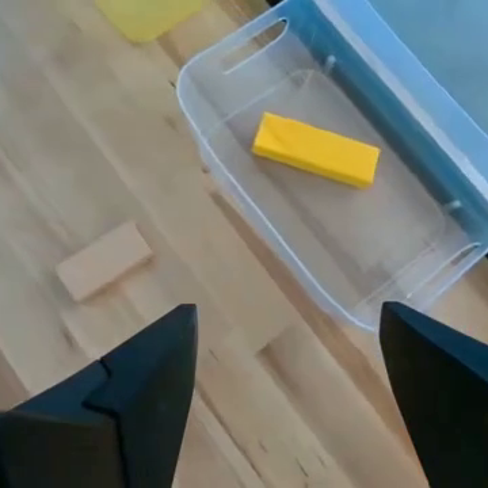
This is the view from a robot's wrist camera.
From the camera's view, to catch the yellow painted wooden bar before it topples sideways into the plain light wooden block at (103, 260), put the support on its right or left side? Left
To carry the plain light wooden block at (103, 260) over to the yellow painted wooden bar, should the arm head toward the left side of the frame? No
